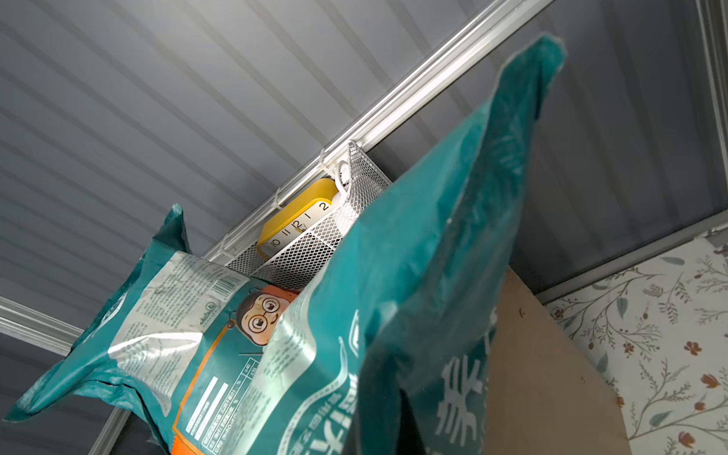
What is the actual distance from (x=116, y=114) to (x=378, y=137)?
0.351 metres

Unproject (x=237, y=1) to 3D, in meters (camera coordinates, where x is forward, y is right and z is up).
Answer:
(0.356, -0.134, 0.228)

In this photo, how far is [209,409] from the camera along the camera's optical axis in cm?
29.4

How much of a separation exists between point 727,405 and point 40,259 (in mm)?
1100

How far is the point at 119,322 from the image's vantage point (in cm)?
32.1

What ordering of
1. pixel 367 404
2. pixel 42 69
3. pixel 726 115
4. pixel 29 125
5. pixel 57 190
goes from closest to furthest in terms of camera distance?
pixel 367 404
pixel 726 115
pixel 42 69
pixel 29 125
pixel 57 190

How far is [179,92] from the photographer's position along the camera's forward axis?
427 millimetres

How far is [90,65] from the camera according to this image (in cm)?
41.7

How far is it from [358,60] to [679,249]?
21.65 inches

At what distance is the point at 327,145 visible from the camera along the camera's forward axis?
0.452 m

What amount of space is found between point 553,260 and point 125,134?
2.298 ft

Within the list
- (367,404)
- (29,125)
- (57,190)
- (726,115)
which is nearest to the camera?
(367,404)

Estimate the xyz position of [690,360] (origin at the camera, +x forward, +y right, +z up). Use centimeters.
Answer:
(39.4, 43.3, -16.4)

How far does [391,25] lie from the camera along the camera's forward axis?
355 mm

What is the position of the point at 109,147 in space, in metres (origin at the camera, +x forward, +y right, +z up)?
(0.489, -0.361, 0.108)

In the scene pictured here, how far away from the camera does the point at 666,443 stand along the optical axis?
0.372m

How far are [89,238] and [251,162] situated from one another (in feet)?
1.205

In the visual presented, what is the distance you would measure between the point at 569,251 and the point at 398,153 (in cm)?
35.2

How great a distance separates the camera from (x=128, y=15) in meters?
0.376

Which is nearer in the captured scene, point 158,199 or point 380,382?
point 380,382

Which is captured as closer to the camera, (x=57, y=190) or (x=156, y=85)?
(x=156, y=85)

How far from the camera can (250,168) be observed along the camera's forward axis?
49.1 centimetres

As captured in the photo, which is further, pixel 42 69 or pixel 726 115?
pixel 42 69
